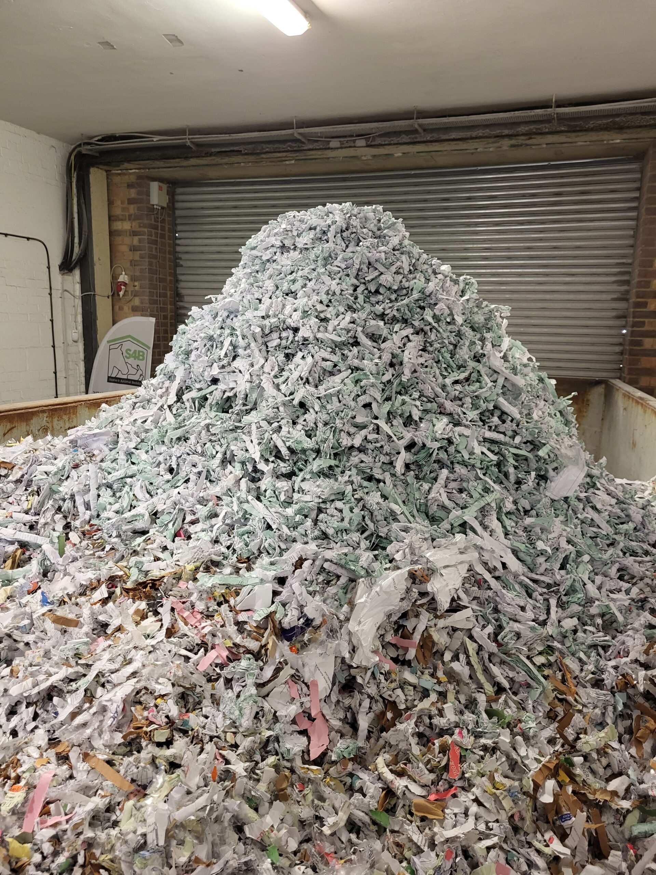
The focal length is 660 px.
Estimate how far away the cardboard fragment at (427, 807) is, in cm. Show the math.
Endpoints: (411, 804), (443, 812)
Physical size ~ 4.2 cm
Size in pixels = sqrt((443 - 411)**2 + (812 - 804)**2) = 33 px
Distance from the camera = focal length * physical size / size in pixels = 660 * 4.2 / 33 = 84.0 cm
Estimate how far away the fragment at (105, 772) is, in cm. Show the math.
Endpoints: (83, 752), (132, 790)
Physical size ~ 8.4 cm
Size in pixels = sqrt((132 - 83)**2 + (790 - 752)**2) = 62 px
Distance from the camera = focal length * physical size / size in pixels = 660 * 8.4 / 62 = 89.4 cm
